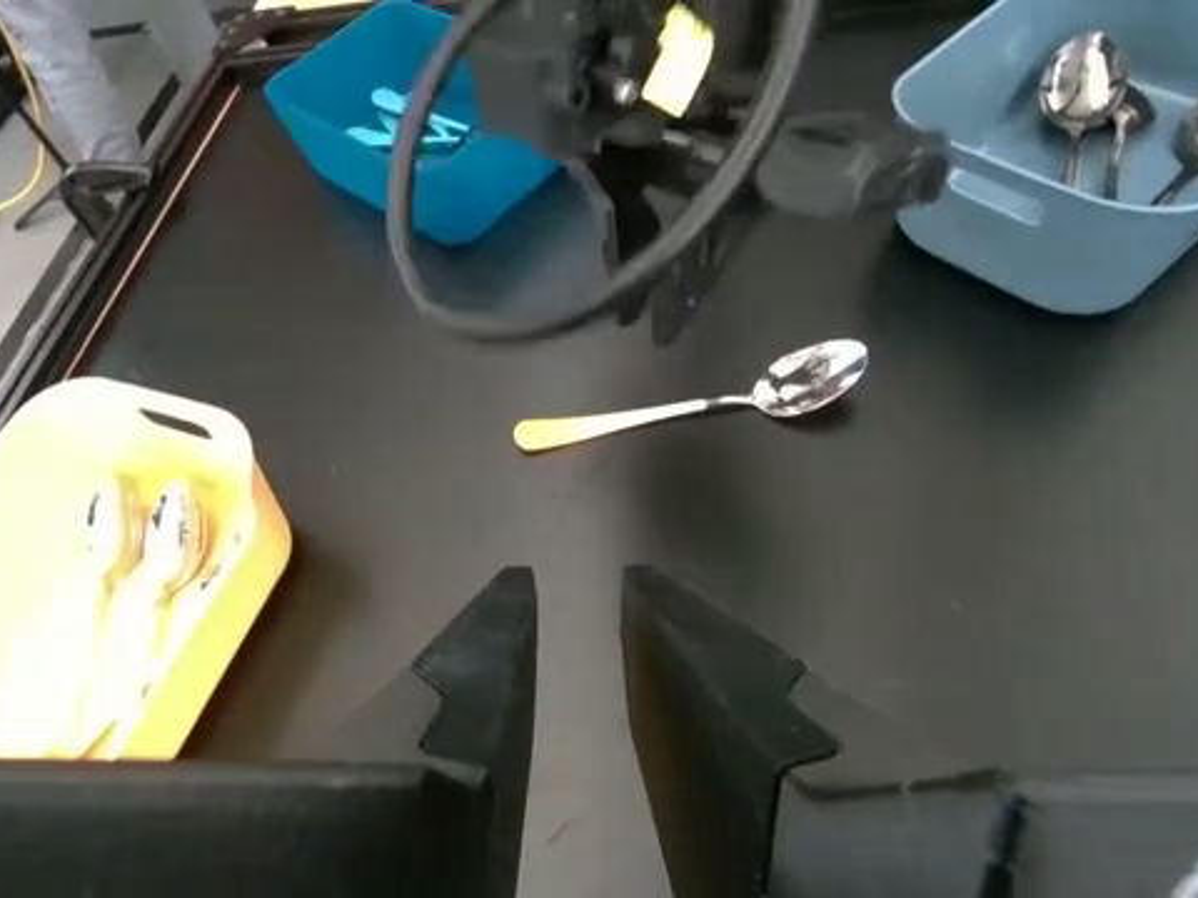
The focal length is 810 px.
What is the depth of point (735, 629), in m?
0.084
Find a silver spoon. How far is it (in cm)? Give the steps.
Pixel: (1081, 88)
Endpoints: (1042, 83), (1107, 120)
Apparent size = sqrt((1107 - 1042)**2 + (120 - 83)**2) = 75 px
Physical size ~ 3.7 cm
Depth = focal length * physical size / apparent size = 810 * 3.7 / 75 = 40.0 cm
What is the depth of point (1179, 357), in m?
0.354
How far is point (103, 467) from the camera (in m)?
0.413
